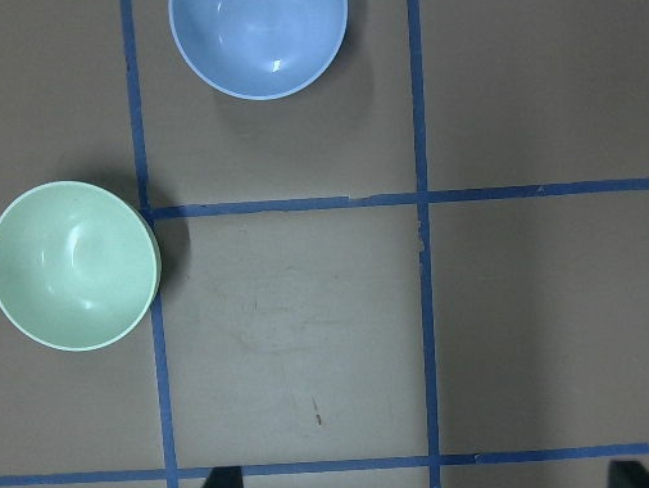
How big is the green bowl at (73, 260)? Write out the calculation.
Physical size ≈ 13.6 cm
Edge pixels: (0, 217), (144, 314)
Size in the image = √((144 − 0)² + (314 − 217)²) = 174 px
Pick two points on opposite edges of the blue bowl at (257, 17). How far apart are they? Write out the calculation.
Physical size ≈ 13.3 cm
Edge pixels: (171, 26), (345, 26)
Size in the image = 345 − 171 = 174 px
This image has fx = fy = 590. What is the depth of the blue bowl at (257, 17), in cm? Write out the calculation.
Distance from the camera = focal length × physical size / size in the image = 590 × 13.3 / 174 = 45.1 cm
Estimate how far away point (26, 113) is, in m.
0.515
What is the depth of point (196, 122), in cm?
51.4
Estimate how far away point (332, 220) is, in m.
0.522
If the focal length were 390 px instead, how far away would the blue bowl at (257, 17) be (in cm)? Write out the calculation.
Distance from the camera = focal length × physical size / size in the image = 390 × 13.3 / 174 = 29.8 cm
